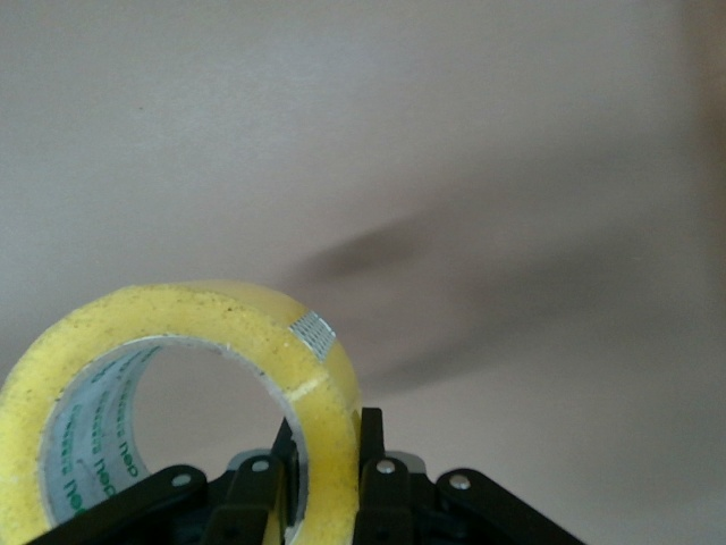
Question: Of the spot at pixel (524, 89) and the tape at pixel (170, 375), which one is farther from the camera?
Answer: The tape at pixel (170, 375).

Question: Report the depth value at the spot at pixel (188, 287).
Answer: 129 millimetres.

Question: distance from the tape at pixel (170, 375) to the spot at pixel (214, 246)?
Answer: 107 millimetres.

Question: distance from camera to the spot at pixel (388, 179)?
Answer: 279 millimetres.

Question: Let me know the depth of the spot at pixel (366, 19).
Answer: 254 millimetres.

